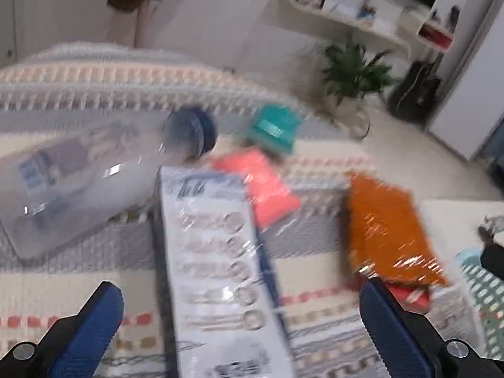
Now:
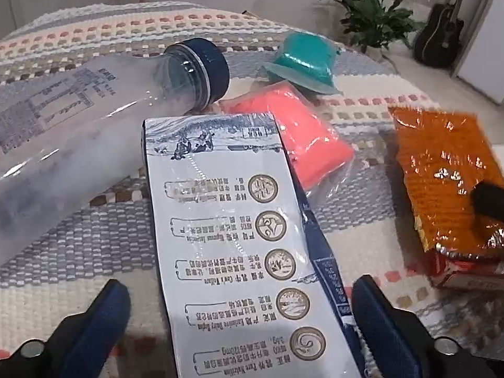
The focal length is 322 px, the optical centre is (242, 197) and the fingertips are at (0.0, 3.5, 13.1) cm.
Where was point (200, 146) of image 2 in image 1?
[196, 190]
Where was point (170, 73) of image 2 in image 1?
[175, 130]
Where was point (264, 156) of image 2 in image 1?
[237, 202]
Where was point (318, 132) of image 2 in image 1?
[276, 188]
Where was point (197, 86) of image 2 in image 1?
[194, 143]
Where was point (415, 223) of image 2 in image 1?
[347, 258]
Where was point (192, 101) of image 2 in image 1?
[188, 152]
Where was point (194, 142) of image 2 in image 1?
[192, 187]
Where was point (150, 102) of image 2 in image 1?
[161, 152]
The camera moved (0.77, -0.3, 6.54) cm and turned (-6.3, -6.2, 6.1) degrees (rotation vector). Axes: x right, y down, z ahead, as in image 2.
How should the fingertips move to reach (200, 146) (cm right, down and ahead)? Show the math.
Same point in image 1: (196, 190)
Lens distortion: small
Corrected for the turn = (196, 190) rotated by (6.3, 6.2, -6.1) degrees = (229, 158)
Shift in x = 229 - 200 = 29 px
Pixels from centre = 229 - 242 = -13 px
Depth = (focal length * move right - pixels from centre * move ahead) / shift = (322 * 0.77 - (-13) * 6.54) / 29 = (247.94 - (-85.02)) / 29 = 332.96 / 29 = 11.5 cm
Right of the camera = (x - centre x) * depth / focal length = (200 - 242) * 11.5 / 322 = -1.5 cm
Down from the camera = (y - centre y) * depth / focal length = (146 - 197) * 11.5 / 322 = -1.8 cm
From the fingertips = (right, down, depth) - fingertips = (-1.5, -1.8, 11.5) - (0.0, 3.5, 13.1) = (-1.5, -5.3, -1.6) cm
Between the fingers? no
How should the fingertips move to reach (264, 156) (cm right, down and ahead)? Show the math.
Same point in image 1: (237, 202)
Lens distortion: small
Corrected for the turn = (237, 202) rotated by (6.3, 6.2, -6.1) degrees = (271, 165)
Shift in y = 165 - 156 = 9 px, too small to triangulate
Depth: about 12.3 cm
Right of the camera = (x - centre x) * depth / focal length = (264 - 242) * 12.3 / 322 = 0.8 cm
Down from the camera = (y - centre y) * depth / focal length = (156 - 197) * 12.3 / 322 = -1.6 cm
From the fingertips = (right, down, depth) - fingertips = (0.8, -1.6, 12.3) - (0.0, 3.5, 13.1) = (0.8, -5.1, -0.8) cm
Between the fingers? no
